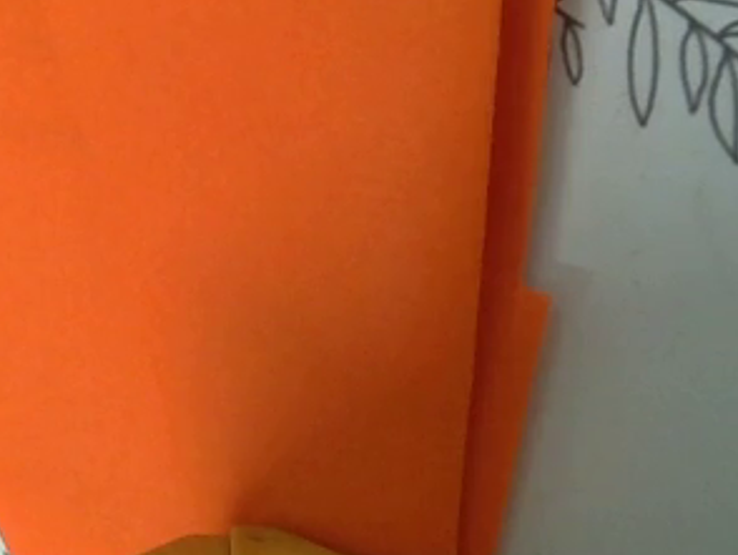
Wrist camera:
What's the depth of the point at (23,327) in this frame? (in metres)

0.10

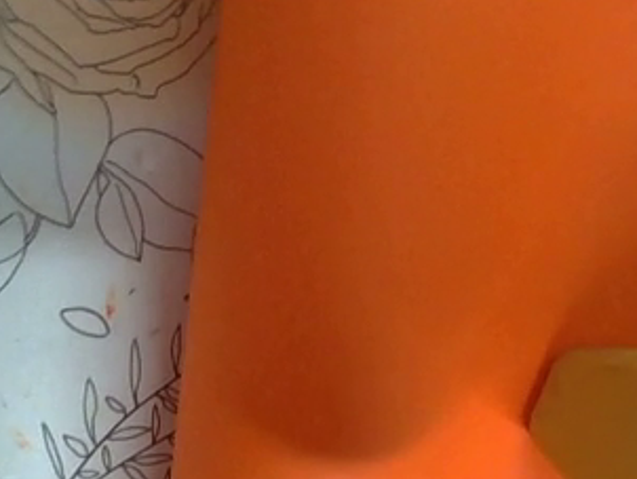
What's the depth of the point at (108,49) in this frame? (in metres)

0.10

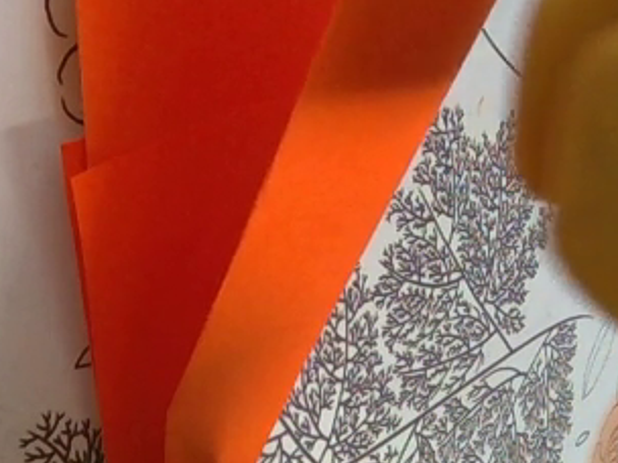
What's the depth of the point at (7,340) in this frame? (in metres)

0.08

